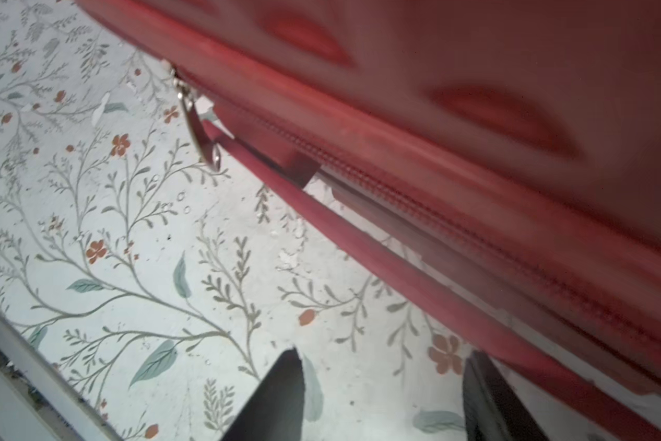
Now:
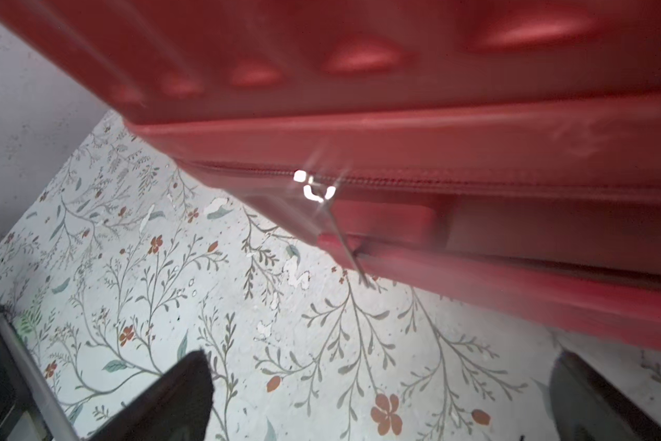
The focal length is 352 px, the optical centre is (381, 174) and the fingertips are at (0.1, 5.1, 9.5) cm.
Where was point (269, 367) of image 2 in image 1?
[300, 299]
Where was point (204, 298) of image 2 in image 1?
[202, 216]
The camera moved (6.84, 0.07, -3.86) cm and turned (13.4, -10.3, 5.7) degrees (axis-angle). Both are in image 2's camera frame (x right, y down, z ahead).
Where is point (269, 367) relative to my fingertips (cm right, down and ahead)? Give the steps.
In image 1: (300, 299)
Lens distortion: small
With the camera's turn undone = (300, 299) rotated by (-13.4, 10.3, -5.7) degrees = (377, 403)
Shift in x = 377 - 269 = 108 px
Pixels from centre = 377 - 381 = -4 px
Depth = (focal length · move right - pixels from centre · move ahead) / shift = (352 · 6.84 - (-4) · (-3.86)) / 108 = (2407.68 - 15.44) / 108 = 2392.24 / 108 = 22.2 cm
Right of the camera ≈ -7.1 cm
Down from the camera ≈ 11.4 cm
From the fingertips = (right, down, depth) - fingertips = (-7.1, 11.4, 22.2) - (0.1, 5.1, 9.5) = (-7.2, 6.3, 12.7) cm
Between the fingers? no
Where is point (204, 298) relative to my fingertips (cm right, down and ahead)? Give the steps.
In image 1: (202, 216)
Lens distortion: small
With the camera's turn undone = (202, 216) rotated by (-13.4, 10.3, -5.7) degrees = (277, 312)
Shift in x = 277 - 204 = 73 px
Pixels from centre = 277 - 381 = -104 px
Depth = (focal length · move right - pixels from centre · move ahead) / shift = (352 · 6.84 - (-104) · (-3.86)) / 73 = (2407.68 - 401.44) / 73 = 2006.24 / 73 = 27.5 cm
Right of the camera ≈ -13.8 cm
Down from the camera ≈ 9.0 cm
From the fingertips = (right, down, depth) - fingertips = (-13.8, 9.0, 27.5) - (0.1, 5.1, 9.5) = (-13.9, 3.9, 18.0) cm
Between the fingers? no
